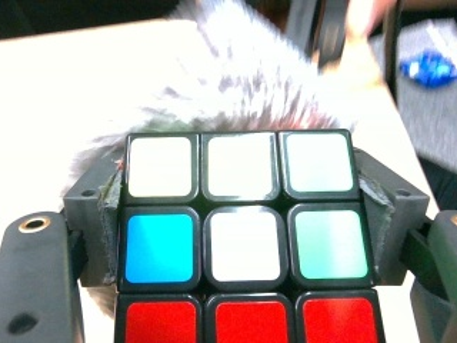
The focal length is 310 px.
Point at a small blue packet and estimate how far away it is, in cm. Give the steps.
Position in the image: (429, 67)
Edge pixels: (409, 57), (452, 81)
Apparent size = √((452 - 409)² + (81 - 57)²) = 49 px
True size ≈ 18.9 cm
Distance = focal length · true size / apparent size = 310 · 18.9 / 49 = 119.6 cm
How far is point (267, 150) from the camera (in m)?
0.088
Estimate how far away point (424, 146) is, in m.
1.049
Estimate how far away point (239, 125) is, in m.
0.112
